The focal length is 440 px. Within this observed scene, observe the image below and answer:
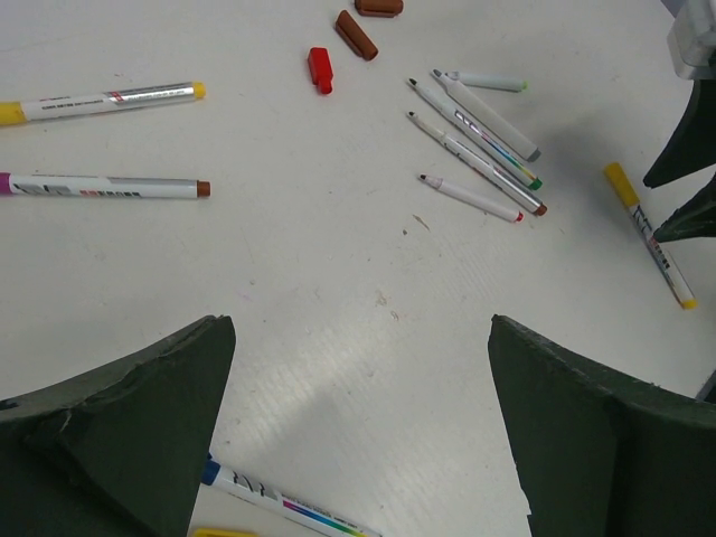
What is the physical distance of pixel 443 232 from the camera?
1.034 ft

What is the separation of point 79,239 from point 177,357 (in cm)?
17.2

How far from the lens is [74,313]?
22.4cm

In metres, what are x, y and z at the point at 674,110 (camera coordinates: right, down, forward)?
(0.337, -0.174, 0.464)

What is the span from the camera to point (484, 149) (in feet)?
1.147

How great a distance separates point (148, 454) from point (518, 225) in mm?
309

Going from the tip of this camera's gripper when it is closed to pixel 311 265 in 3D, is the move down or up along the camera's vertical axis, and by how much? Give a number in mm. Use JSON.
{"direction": "up", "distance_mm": 23}

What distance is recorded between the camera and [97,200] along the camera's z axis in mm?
245

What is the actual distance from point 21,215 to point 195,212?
0.087 m

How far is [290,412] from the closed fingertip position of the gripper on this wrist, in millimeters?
117

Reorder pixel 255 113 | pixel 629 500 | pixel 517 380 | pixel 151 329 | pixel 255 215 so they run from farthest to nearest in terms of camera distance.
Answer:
pixel 255 113
pixel 255 215
pixel 151 329
pixel 517 380
pixel 629 500

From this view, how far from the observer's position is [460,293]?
30.4 cm

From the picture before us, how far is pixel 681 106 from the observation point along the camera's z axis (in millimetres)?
470

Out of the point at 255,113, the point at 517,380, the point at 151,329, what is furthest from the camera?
the point at 255,113

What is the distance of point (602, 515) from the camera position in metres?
0.078

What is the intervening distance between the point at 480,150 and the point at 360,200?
0.120m

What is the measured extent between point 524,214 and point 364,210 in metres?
0.136

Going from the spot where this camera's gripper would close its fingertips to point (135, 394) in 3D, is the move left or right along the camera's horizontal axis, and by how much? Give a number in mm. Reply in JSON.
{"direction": "left", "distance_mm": 45}

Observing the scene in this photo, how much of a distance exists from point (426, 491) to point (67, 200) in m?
0.261

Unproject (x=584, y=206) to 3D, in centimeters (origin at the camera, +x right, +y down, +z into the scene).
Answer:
(19.2, -5.7, 37.1)

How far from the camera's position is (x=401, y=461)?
25.4 centimetres

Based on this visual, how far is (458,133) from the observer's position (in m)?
0.350

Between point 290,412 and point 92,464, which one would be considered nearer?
point 92,464

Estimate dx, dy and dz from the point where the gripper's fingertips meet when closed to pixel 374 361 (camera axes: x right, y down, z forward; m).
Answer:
(0.009, 0.036, 0.119)

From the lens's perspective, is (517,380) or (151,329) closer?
(517,380)

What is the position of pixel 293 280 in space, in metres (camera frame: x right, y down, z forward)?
(-0.039, 0.004, 0.268)

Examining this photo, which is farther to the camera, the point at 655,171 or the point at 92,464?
the point at 655,171
